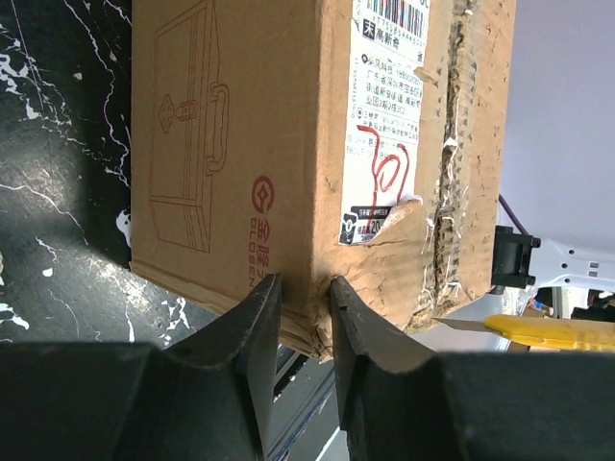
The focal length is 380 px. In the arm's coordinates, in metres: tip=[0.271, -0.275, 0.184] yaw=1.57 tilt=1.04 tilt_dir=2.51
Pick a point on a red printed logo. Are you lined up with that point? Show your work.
Red printed logo: at (263, 194)
Going straight down, the gripper lands at: (134, 241)
Gap right in the image ≈ -0.009 m (as if seen from straight overhead; perspective puts the point's pixel right of the landing spot)
Gap up in the image ≈ 0.034 m
Image right, in the arm's axes = (cos(yaw), sin(yaw)) = (cos(1.57), sin(1.57)) = (0.001, 1.000)
Image up, in the arm's axes = (-sin(yaw), cos(yaw)) = (-1.000, 0.001)
Move = gap right * image right + gap up * image up = -0.009 * (0.001, 1.000) + 0.034 * (-1.000, 0.001) = (-0.034, -0.009) m
New position = tip + move = (0.271, -0.275) + (-0.034, -0.009) = (0.237, -0.284) m
Length of the move = sqrt((-0.034)^2 + (-0.009)^2) = 0.035 m
Lined up (within 0.02 m)? 0.035 >= 0.02, so no
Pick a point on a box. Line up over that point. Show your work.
Box: at (319, 138)
Going straight down, the gripper lands at: (134, 241)
Gap right in the image ≈ -0.007 m (as if seen from straight overhead; perspective puts the point's pixel right of the landing spot)
Gap up in the image ≈ 0.054 m
Image right, in the arm's axes = (cos(yaw), sin(yaw)) = (cos(1.57), sin(1.57)) = (0.001, 1.000)
Image up, in the arm's axes = (-sin(yaw), cos(yaw)) = (-1.000, 0.001)
Move = gap right * image right + gap up * image up = -0.007 * (0.001, 1.000) + 0.054 * (-1.000, 0.001) = (-0.054, -0.007) m
New position = tip + move = (0.271, -0.275) + (-0.054, -0.007) = (0.217, -0.282) m
Length of the move = sqrt((-0.054)^2 + (-0.007)^2) = 0.054 m
Lined up to begin with (within 0.02 m)? 0.054 >= 0.02, so no
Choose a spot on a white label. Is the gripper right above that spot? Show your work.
White label: at (389, 28)
Going straight down, the gripper lands at: (134, 241)
Gap right in the image ≈ 0.031 m
Gap up in the image ≈ 0.102 m
Image right, in the arm's axes = (cos(yaw), sin(yaw)) = (cos(1.57), sin(1.57)) = (0.001, 1.000)
Image up, in the arm's axes = (-sin(yaw), cos(yaw)) = (-1.000, 0.001)
Move = gap right * image right + gap up * image up = 0.031 * (0.001, 1.000) + 0.102 * (-1.000, 0.001) = (-0.102, 0.031) m
New position = tip + move = (0.271, -0.275) + (-0.102, 0.031) = (0.169, -0.244) m
Length of the move = sqrt((-0.102)^2 + 0.031^2) = 0.107 m
Lined up (within 0.02 m)? 0.107 >= 0.02, so no
